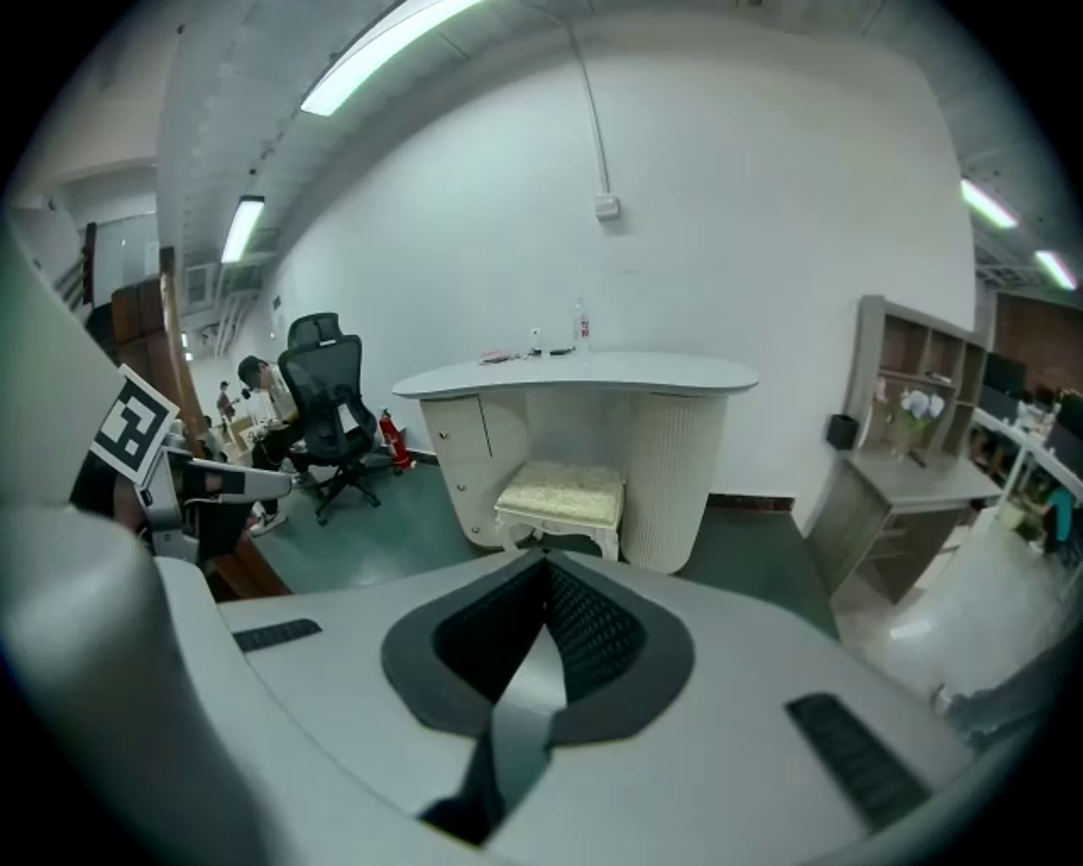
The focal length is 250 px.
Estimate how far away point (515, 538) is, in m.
1.023
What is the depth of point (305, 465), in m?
1.181
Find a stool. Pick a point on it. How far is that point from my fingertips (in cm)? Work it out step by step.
Where the fingertips would meet: pixel (527, 548), depth ≈ 10.7 cm
Stool: pixel (562, 496), depth ≈ 70.5 cm
Ahead = object depth - fingertip depth = 70.5 - 10.7 = 59.8 cm
Right of the fingertips ≈ 6.2 cm
Down from the fingertips ≈ 13.8 cm
Distance = sqrt(ahead^2 + right^2 + down^2) = sqrt(59.8^2 + 6.2^2 + 13.8^2) = 61.7 cm
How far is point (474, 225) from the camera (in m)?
0.977
